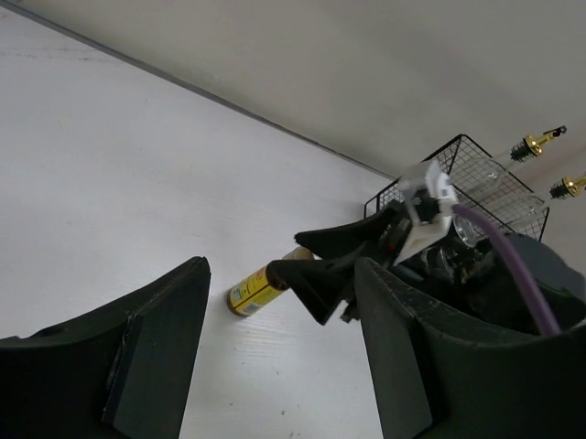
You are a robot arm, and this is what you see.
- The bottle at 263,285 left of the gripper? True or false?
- True.
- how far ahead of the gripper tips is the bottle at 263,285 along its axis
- Approximately 11.9 cm.
